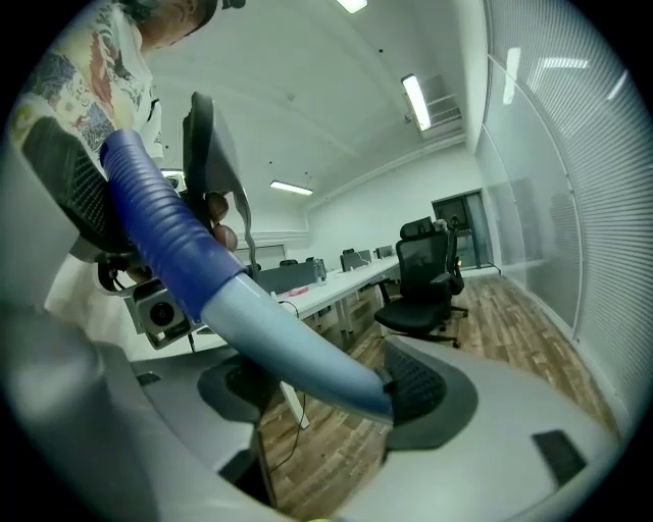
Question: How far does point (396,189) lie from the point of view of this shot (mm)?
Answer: 3466 millimetres

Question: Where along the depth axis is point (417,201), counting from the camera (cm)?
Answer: 325.0 centimetres

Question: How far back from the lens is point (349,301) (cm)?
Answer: 343.2 centimetres

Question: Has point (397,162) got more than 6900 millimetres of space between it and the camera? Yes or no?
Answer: No

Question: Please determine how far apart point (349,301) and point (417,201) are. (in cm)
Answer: 289.0 centimetres

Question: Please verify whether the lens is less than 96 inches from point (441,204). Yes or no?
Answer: No

